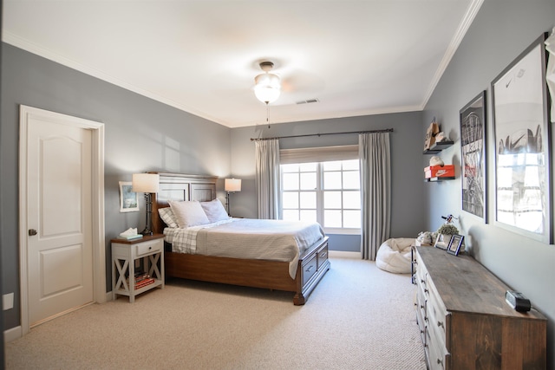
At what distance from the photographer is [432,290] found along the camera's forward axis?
200 cm

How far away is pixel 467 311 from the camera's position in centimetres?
154

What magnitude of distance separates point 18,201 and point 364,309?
138 inches

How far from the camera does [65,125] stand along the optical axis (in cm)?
323

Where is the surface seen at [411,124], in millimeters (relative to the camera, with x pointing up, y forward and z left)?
(1016, 5160, -2243)

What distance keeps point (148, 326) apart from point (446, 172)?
3269 mm

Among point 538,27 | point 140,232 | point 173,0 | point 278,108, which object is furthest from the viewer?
point 278,108

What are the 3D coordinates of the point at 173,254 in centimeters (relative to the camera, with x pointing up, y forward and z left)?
(-91, 404, 137)

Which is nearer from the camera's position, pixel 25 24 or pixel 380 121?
pixel 25 24

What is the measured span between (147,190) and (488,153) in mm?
3401

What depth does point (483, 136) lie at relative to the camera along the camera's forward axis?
7.25 ft

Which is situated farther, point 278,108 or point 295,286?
point 278,108

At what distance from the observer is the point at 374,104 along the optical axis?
16.3 feet

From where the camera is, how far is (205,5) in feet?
7.73

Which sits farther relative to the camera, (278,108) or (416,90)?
(278,108)

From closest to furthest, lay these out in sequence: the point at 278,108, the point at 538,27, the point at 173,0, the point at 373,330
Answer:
the point at 538,27, the point at 173,0, the point at 373,330, the point at 278,108

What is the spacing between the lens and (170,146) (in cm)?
464

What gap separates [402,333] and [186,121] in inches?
165

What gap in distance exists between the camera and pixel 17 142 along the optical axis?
281 centimetres

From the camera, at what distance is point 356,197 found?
557 cm

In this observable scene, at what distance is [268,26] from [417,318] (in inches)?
116

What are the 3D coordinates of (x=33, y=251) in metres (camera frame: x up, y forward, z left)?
(-0.64, 2.95, 2.33)

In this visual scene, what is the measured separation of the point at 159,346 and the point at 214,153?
3760 millimetres
